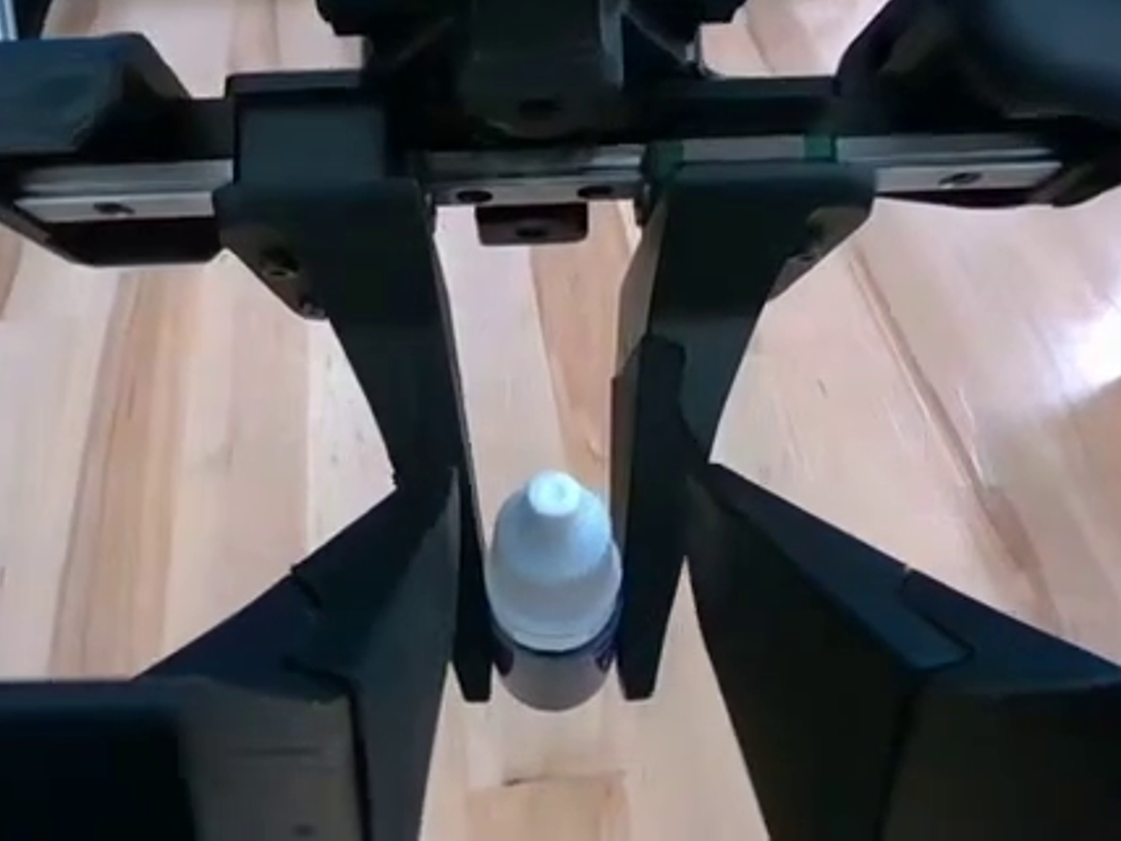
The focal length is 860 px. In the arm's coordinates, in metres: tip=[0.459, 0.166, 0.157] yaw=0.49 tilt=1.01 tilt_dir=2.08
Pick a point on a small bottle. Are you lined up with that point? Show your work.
Small bottle: at (551, 569)
Spot straight below the gripper: (591, 512)
Gap right in the picture ≈ -0.006 m
Gap up in the picture ≈ -0.008 m
Picture right, in the arm's axes = (cos(yaw), sin(yaw)) = (cos(0.49), sin(0.49)) = (0.882, 0.471)
Picture up, in the arm's axes = (-sin(yaw), cos(yaw)) = (-0.471, 0.882)
Move = gap right · picture right + gap up · picture up = -0.006 · (0.882, 0.471) + (-0.008) · (-0.471, 0.882) = (-0.002, -0.010) m
New position = tip + move = (0.459, 0.166) + (-0.002, -0.010) = (0.457, 0.156) m
Length of the move = √((-0.002)² + (-0.010)²) = 0.010 m
Lined up (within 0.02 m)? 0.010 < 0.02, so yes
